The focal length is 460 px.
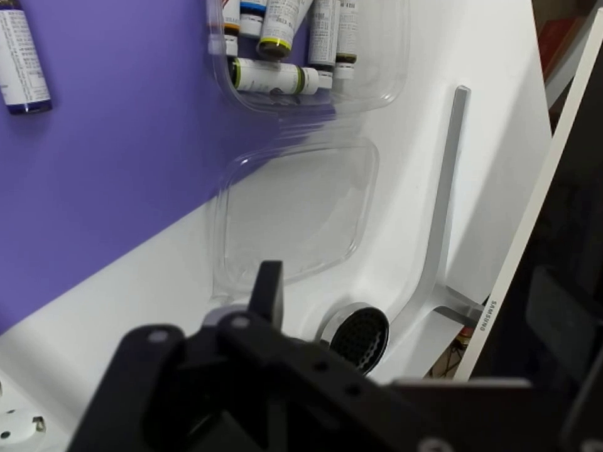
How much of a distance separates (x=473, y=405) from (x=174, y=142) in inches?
12.33

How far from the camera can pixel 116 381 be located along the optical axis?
94 millimetres

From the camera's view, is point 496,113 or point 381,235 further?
point 496,113

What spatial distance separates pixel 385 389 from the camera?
0.283 ft

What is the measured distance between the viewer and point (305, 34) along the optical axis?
0.40m

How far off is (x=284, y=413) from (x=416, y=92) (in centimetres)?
46.6

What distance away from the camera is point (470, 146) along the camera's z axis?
58.4 cm

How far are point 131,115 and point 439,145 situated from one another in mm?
359

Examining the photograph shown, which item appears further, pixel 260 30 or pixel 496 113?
pixel 496 113

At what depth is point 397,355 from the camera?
0.60 m

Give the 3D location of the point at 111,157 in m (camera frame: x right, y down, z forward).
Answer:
(-0.133, -0.048, 0.332)

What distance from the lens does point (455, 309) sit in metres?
0.63

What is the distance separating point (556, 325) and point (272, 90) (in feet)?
0.96

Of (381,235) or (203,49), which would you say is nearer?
(203,49)

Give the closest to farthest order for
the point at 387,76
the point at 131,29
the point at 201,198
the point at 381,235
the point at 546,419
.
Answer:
the point at 546,419, the point at 131,29, the point at 201,198, the point at 387,76, the point at 381,235

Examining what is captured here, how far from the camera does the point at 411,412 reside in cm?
7.6

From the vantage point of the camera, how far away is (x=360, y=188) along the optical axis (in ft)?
1.59

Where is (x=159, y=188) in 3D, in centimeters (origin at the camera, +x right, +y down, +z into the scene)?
(-10.8, -2.9, 35.8)

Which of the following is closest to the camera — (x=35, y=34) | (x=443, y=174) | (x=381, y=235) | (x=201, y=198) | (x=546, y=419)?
(x=546, y=419)

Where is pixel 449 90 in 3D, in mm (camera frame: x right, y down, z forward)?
(174, -160, 537)

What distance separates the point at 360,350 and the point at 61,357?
29.5 cm

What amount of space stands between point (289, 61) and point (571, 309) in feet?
1.06

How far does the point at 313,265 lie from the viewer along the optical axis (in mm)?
473
